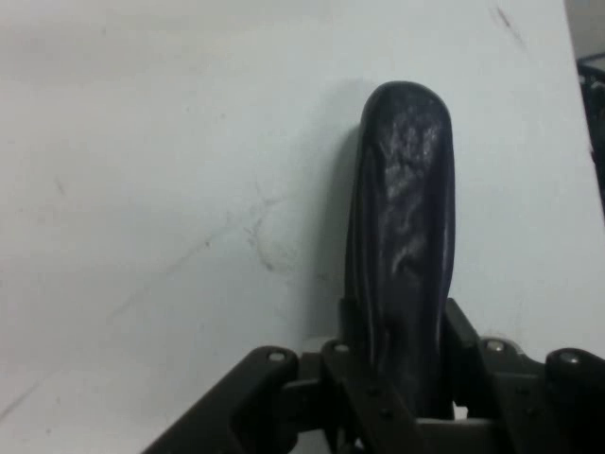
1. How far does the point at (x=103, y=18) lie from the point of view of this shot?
0.235 m
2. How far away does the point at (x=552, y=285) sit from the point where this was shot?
0.237 m
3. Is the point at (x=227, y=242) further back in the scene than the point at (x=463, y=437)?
yes
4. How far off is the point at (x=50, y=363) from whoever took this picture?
0.208 m
